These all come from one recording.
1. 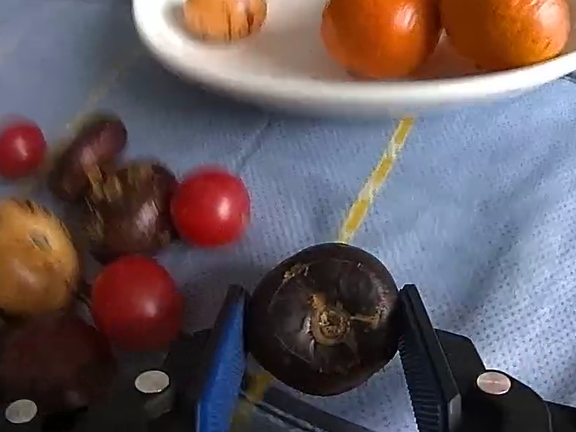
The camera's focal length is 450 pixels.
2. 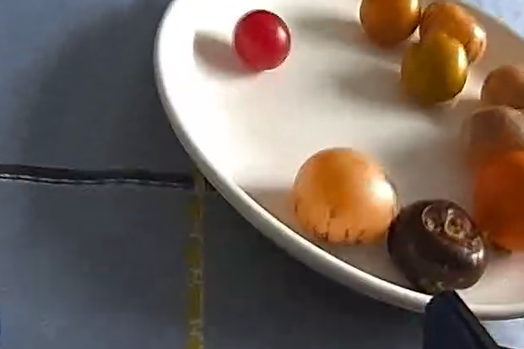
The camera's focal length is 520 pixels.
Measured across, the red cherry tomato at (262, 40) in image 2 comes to 0.030 metres.
